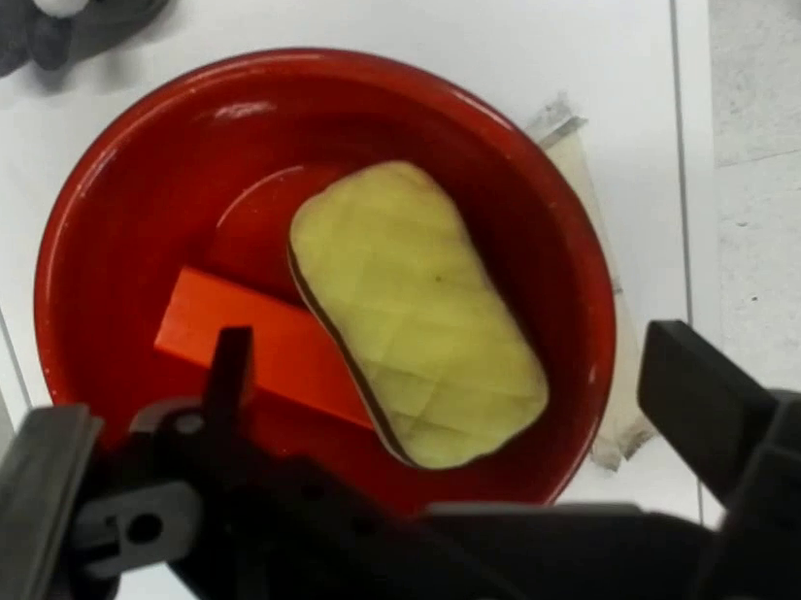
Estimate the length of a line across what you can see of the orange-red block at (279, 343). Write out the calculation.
True span ≈ 3.0 cm
Edges: (260, 391), (294, 306)
Span in pixels = √((294 − 260)² + (391 − 306)²) = 92 px
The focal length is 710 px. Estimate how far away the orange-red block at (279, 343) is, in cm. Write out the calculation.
Distance from the camera = focal length × true span / span in pixels = 710 × 3.0 / 92 = 23.2 cm
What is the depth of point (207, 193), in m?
0.24
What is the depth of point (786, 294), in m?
1.02
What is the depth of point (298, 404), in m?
0.24
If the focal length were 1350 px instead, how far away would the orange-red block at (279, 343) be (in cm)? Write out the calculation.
Distance from the camera = focal length × true span / span in pixels = 1350 × 3.0 / 92 = 44.0 cm
